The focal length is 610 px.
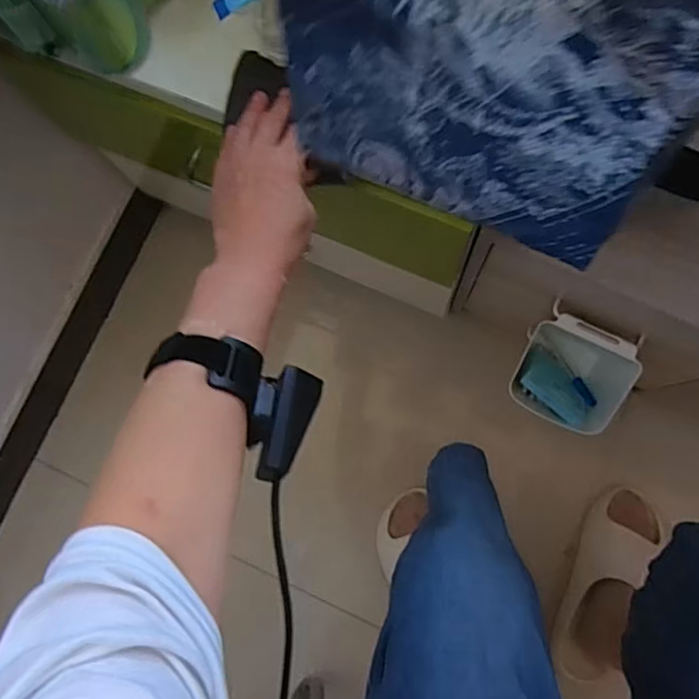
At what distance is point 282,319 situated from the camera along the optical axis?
1.37 metres

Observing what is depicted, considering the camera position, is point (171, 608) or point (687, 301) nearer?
point (171, 608)

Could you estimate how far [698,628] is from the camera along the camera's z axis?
45.2cm

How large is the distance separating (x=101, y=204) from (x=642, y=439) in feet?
3.31

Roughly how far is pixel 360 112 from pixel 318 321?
1221 mm

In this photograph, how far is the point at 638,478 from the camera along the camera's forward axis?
115.6 cm

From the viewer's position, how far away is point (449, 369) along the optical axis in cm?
140.7

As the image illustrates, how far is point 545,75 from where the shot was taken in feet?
0.44

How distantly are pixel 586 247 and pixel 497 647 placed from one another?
330 mm

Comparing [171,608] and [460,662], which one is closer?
[171,608]

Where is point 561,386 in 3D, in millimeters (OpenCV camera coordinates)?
(240, 41, 692)

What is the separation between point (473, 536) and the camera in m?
0.46

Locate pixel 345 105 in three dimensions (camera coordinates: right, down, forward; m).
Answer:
(-0.001, -0.069, 0.173)

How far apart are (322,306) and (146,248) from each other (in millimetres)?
481

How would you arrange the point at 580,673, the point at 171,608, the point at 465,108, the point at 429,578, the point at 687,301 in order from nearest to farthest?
the point at 465,108 → the point at 171,608 → the point at 429,578 → the point at 687,301 → the point at 580,673

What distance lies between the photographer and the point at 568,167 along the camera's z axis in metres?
0.15

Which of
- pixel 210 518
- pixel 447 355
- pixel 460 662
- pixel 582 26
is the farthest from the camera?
pixel 447 355

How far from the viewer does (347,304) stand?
4.525 feet

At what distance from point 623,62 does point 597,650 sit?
84.9 centimetres

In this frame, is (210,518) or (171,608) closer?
(171,608)

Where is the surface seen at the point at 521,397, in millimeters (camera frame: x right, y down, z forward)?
(197, 55, 701)

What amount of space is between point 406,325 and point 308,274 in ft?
0.82

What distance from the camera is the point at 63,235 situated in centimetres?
85.2
